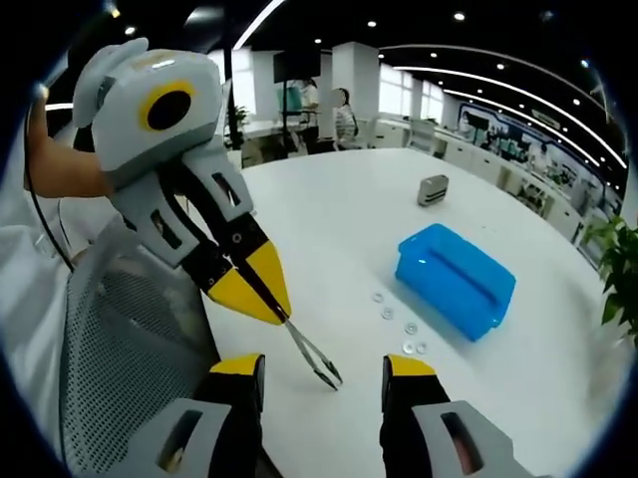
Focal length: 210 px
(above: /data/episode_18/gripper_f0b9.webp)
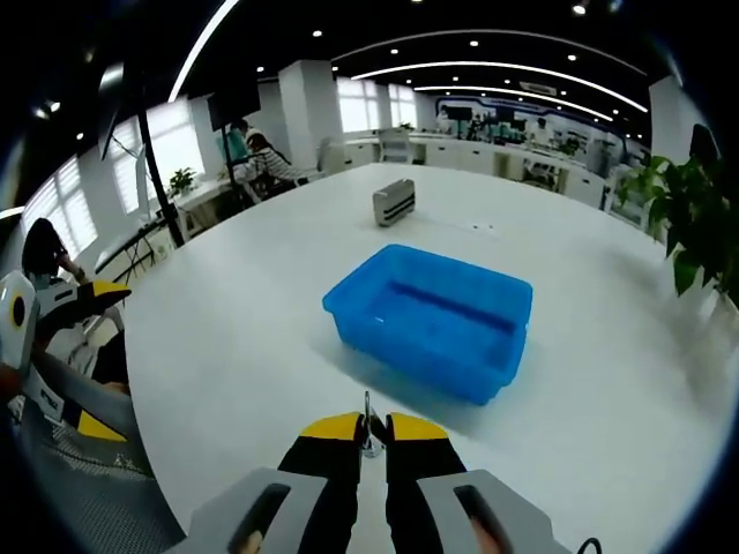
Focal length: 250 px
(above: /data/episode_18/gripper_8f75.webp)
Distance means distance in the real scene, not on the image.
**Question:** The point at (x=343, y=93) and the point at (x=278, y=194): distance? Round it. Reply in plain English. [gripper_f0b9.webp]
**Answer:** The actual distance between the point at (x=343, y=93) and the point at (x=278, y=194) is close to 186 cm.

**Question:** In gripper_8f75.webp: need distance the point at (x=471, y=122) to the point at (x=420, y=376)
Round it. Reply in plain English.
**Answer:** The point at (x=471, y=122) and the point at (x=420, y=376) are 592 cm apart.

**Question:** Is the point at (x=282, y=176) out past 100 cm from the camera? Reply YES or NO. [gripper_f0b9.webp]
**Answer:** NO.

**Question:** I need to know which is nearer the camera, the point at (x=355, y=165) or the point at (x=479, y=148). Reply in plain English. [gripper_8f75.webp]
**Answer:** Depth-wise, of the point at (x=355, y=165) and the point at (x=479, y=148), the nearer is the point at (x=479, y=148).

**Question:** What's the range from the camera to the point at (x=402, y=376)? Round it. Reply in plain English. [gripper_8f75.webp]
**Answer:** The depth of the point at (x=402, y=376) is 20 cm.

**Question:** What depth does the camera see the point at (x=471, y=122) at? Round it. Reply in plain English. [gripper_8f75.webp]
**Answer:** Looking through the camera, the point at (x=471, y=122) is about 410 cm away.

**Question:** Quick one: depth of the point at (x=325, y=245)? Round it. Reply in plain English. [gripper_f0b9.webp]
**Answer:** The z-distance from the camera to the point at (x=325, y=245) is 34 cm.

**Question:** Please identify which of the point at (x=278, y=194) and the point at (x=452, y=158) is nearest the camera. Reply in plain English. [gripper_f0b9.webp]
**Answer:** The nearer to the camera, of the point at (x=278, y=194) and the point at (x=452, y=158), is the point at (x=278, y=194).

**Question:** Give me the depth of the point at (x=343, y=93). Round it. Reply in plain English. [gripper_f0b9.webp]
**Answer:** The point at (x=343, y=93) lies at roughly 162 cm from the camera.

